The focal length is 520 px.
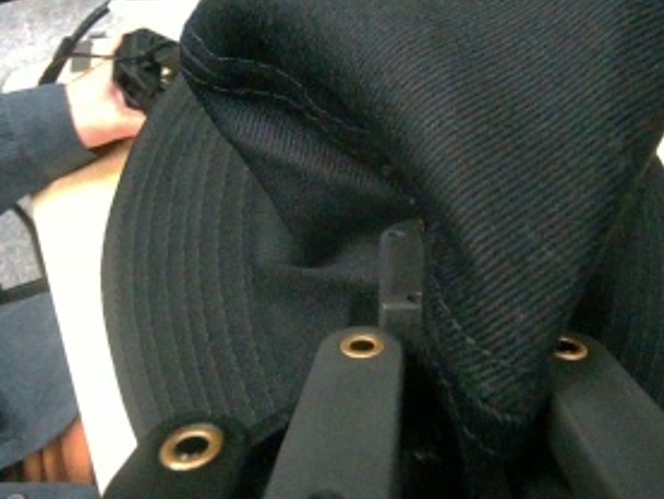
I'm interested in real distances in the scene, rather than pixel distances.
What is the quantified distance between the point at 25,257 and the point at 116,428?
3.098ft

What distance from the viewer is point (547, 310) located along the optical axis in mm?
61

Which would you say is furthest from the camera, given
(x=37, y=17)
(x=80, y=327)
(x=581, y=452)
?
(x=37, y=17)

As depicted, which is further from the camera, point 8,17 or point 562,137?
point 8,17

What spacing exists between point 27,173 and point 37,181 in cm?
1.3

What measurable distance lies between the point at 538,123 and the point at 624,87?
11mm

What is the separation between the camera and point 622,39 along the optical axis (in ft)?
0.196

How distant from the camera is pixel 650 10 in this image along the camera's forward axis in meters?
0.059

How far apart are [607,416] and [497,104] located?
0.134 feet

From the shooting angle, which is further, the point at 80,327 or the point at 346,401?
the point at 80,327

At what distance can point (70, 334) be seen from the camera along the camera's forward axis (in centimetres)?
44.9

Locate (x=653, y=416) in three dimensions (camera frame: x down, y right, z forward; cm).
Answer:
(2.0, 3.9, 6.0)

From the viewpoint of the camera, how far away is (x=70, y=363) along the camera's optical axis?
438 mm

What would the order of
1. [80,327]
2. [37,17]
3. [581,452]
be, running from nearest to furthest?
[581,452] → [80,327] → [37,17]

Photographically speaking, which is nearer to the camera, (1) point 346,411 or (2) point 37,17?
(1) point 346,411

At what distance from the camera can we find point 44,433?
45.9cm

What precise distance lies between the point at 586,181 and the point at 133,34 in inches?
17.22

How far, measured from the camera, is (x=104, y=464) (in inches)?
15.83

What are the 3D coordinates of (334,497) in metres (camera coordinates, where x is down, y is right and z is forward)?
(0.024, 0.000, 0.051)

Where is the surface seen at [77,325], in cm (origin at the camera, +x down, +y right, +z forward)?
(6.2, -20.9, 45.2)

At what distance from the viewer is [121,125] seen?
0.469m

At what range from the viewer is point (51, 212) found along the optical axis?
502 mm

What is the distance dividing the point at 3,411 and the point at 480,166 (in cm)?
52.5
